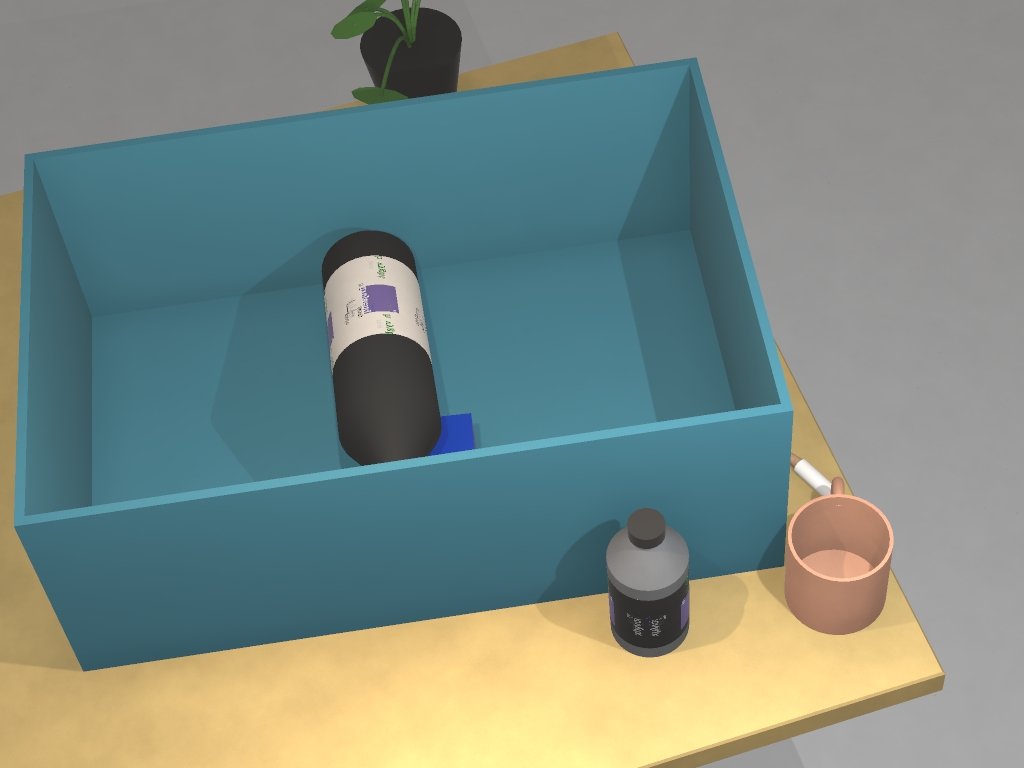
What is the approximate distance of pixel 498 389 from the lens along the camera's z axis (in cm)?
184.7

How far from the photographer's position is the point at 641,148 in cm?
185.4

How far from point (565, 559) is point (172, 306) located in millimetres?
514

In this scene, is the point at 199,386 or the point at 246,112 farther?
the point at 246,112

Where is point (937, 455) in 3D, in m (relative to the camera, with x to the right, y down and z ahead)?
(0.573, 0.096, 2.706)

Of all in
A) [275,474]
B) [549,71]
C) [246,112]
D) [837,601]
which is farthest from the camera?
[246,112]

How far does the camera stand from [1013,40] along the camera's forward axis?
3.186 meters

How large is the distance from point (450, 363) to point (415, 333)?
116 millimetres

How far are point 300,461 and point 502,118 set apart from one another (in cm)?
35.8

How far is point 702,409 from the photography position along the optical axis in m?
1.815

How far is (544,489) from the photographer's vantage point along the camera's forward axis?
157.6 centimetres

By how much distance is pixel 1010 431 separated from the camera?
272.2cm

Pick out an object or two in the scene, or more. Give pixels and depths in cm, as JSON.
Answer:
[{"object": "bottle", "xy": [648, 585], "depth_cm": 158.3}]

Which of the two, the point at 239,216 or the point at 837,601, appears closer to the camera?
the point at 837,601

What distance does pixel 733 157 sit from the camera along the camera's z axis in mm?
3073

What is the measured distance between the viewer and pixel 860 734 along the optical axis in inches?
96.86

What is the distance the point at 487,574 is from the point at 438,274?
1.265 ft

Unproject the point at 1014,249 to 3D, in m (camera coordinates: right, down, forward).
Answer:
(0.730, -0.195, 2.919)
